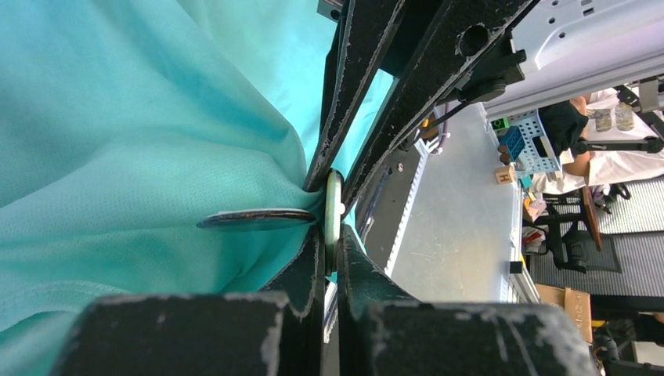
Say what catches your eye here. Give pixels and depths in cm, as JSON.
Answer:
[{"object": "pale round disc", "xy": [332, 210], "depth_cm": 12.2}]

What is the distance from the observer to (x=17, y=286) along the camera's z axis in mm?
132

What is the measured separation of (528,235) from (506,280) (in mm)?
3571

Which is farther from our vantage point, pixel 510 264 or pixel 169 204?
pixel 510 264

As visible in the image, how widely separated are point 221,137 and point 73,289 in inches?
3.86

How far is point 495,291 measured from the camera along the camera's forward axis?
0.62 meters

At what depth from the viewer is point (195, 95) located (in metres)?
0.20

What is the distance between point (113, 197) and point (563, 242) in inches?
164.42

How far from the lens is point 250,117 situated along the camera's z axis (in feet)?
0.63

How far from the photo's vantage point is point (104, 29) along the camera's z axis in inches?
7.40

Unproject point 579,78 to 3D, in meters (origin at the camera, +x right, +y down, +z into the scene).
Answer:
(0.485, -0.221, 0.670)

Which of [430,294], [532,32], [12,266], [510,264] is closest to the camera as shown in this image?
[12,266]

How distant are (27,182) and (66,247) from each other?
0.147 feet

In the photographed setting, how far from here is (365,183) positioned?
0.434ft

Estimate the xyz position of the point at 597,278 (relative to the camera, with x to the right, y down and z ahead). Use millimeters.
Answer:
(2674, 920, 3448)

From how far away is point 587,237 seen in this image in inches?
132.23

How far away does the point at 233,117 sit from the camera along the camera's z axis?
0.19 metres

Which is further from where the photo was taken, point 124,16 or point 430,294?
point 430,294
